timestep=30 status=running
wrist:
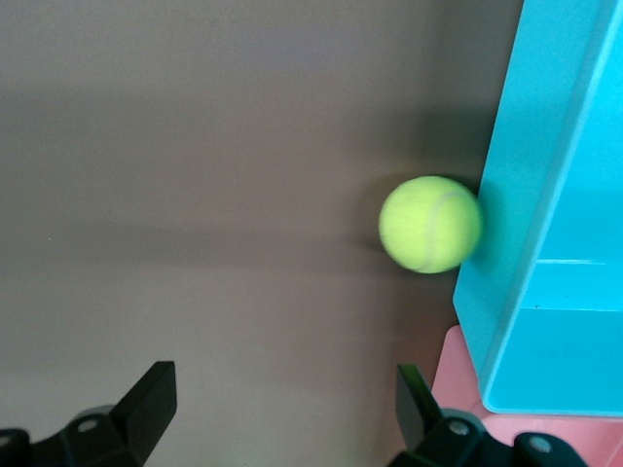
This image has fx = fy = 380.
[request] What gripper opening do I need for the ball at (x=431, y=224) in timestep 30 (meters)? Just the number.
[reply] 0.068
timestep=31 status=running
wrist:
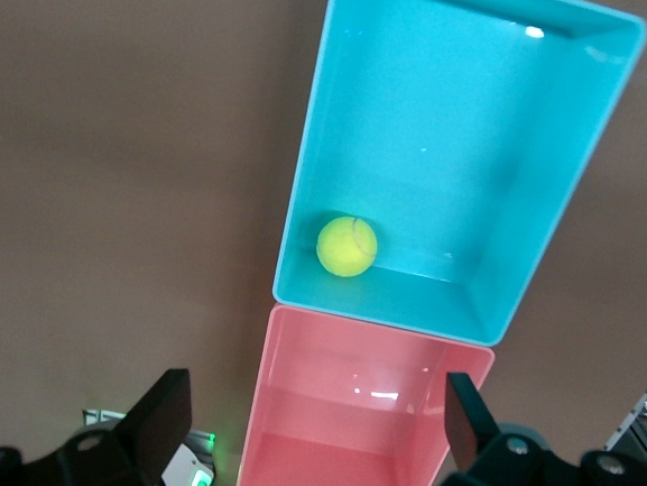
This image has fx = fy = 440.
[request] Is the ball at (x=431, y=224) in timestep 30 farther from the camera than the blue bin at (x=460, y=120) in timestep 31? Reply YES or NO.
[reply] NO
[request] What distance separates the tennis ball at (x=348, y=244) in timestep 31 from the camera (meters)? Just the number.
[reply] 0.448
